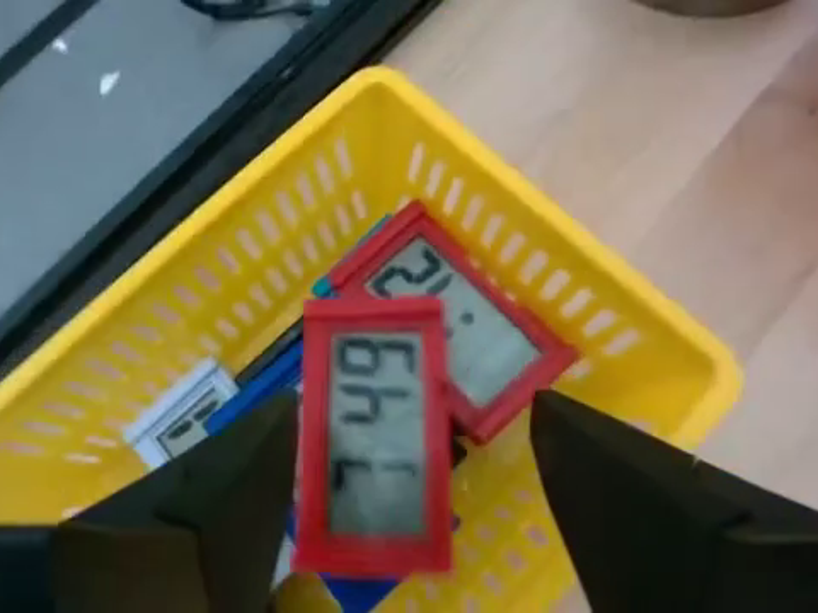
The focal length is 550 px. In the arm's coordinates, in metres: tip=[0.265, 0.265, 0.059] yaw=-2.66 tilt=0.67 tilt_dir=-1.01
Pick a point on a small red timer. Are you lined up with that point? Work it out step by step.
Small red timer: pixel (375, 513)
Spot straight below the gripper: (413, 409)
Error right in the picture: about -0.007 m
Error up in the picture: about -0.020 m
Picture right, in the arm's axes = (cos(yaw), sin(yaw)) = (cos(-2.66), sin(-2.66)) = (-0.886, -0.463)
Picture up, in the arm's axes = (-sin(yaw), cos(yaw)) = (0.463, -0.886)
Move = error right * picture right + error up * picture up = -0.007 * (-0.886, -0.463) + (-0.020) * (0.463, -0.886) = (-0.003, 0.021) m
Target = tip + move = (0.265, 0.265) + (-0.003, 0.021) = (0.262, 0.286) m
Length of the move = sqrt((-0.003)^2 + 0.021^2) = 0.021 m
Lined up (within 0.02 m)? 0.021 >= 0.02, so no
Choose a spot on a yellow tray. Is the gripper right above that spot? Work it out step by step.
Yellow tray: pixel (363, 160)
Spot straight below the gripper: (413, 409)
Error right in the picture: about -0.011 m
Error up in the picture: about 0.074 m
Picture right, in the arm's axes = (cos(yaw), sin(yaw)) = (cos(-2.66), sin(-2.66)) = (-0.886, -0.463)
Picture up, in the arm's axes = (-sin(yaw), cos(yaw)) = (0.463, -0.886)
Move = error right * picture right + error up * picture up = -0.011 * (-0.886, -0.463) + 0.074 * (0.463, -0.886) = (0.044, -0.060) m
Target = tip + move = (0.265, 0.265) + (0.044, -0.060) = (0.309, 0.205) m
Length of the move = sqrt(0.044^2 + (-0.060)^2) = 0.074 m
Lined up (within 0.02 m)? 0.074 >= 0.02, so no
